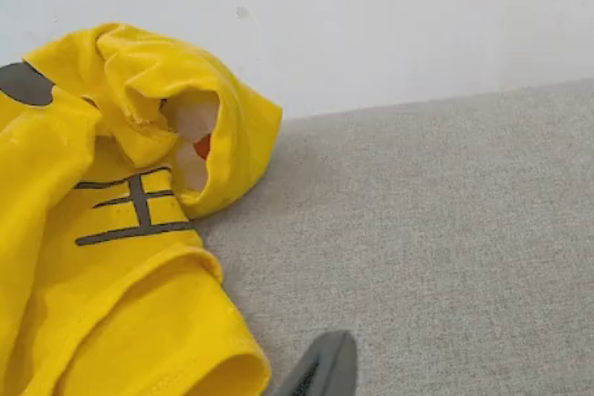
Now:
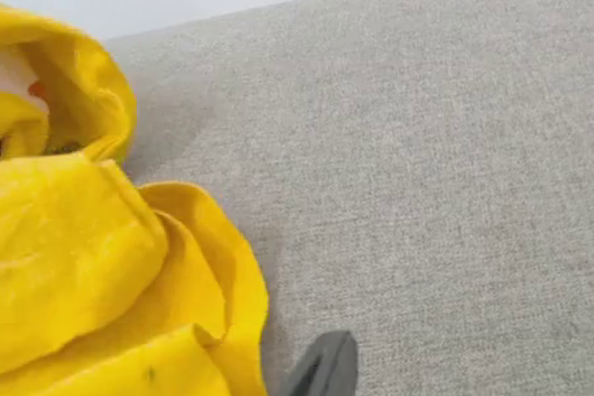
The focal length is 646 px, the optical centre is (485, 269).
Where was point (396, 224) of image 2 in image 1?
[358, 332]
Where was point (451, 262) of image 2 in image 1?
[400, 365]
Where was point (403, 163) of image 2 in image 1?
[366, 280]
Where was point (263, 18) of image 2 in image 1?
hidden
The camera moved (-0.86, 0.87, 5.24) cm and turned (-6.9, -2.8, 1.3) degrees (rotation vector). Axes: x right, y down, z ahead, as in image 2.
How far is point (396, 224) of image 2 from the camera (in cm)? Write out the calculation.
In image 1: (358, 332)
Lens distortion: small
Without the rotation = (358, 332) rotated by (6.9, 2.8, -1.3) degrees = (392, 256)
Disparity in y = 256 − 224 = 32 px
Pixels from centre = 256 − 269 = -13 px
Depth = (focal length × move down − pixels from centre × move ahead) ÷ disparity = (646 × 0.87 − (-13) × 5.24) ÷ 32 = (562.02 − (-68.12)) ÷ 32 = 630.14 ÷ 32 = 19.7 cm
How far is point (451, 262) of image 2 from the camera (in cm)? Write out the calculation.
In image 1: (400, 365)
Lens distortion: small
Without the rotation = (400, 365) rotated by (6.9, 2.8, -1.3) degrees = (434, 288)
Disparity in y = 288 − 262 = 26 px
Pixels from centre = 288 − 269 = 19 px
Depth = (focal length × move down − pixels from centre × move ahead) ÷ disparity = (646 × 0.87 − 19 × 5.24) ÷ 26 = (562.02 − 99.56) ÷ 26 = 462.46 ÷ 26 = 17.8 cm
